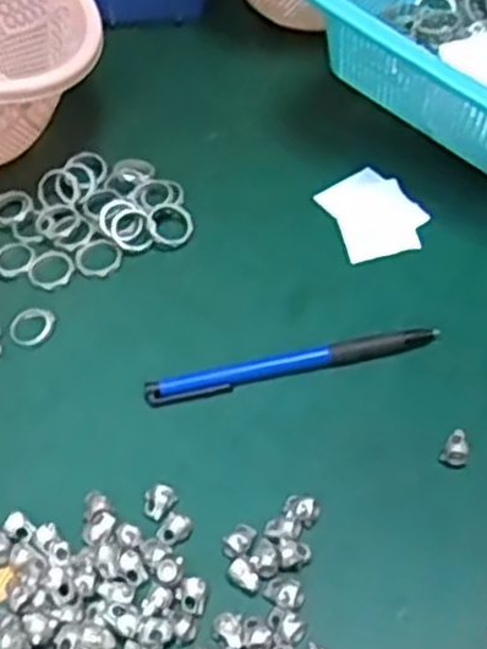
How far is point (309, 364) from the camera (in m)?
0.393
